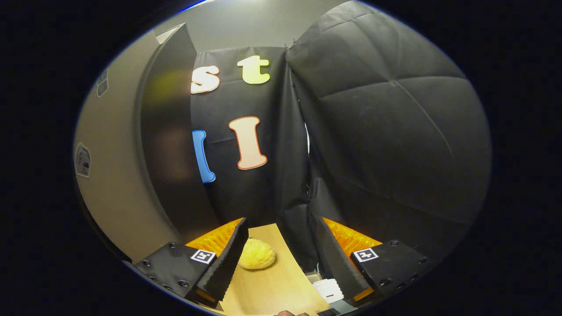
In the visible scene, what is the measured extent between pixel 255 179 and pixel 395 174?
2.213ft

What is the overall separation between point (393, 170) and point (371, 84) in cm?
29.1

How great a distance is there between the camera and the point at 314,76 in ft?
1.79

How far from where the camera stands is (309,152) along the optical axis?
82.2cm

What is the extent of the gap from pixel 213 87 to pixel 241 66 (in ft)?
0.85

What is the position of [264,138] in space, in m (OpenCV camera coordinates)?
(-0.100, -0.147, 0.778)

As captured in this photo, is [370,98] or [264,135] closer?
[370,98]

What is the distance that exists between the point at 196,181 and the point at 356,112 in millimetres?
627

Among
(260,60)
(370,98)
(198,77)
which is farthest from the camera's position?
(260,60)

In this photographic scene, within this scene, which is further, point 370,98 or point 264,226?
point 264,226

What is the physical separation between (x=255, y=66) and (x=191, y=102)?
48.6 centimetres

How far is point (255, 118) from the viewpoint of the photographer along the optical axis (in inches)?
29.46

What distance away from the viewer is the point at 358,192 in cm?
48.2

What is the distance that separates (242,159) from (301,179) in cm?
37.2

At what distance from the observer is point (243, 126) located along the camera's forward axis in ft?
2.40

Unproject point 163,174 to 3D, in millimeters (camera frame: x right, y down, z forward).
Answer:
(-275, 34, 238)

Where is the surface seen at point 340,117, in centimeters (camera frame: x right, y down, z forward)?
(22.3, -18.7, 47.4)

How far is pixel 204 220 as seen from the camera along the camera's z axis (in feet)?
1.38

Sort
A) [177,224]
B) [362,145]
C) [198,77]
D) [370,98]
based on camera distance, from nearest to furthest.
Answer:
[177,224] → [370,98] → [362,145] → [198,77]

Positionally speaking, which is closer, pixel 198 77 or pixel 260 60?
pixel 198 77

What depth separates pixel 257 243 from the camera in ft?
1.61

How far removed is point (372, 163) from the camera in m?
0.38

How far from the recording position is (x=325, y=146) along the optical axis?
64.2 cm
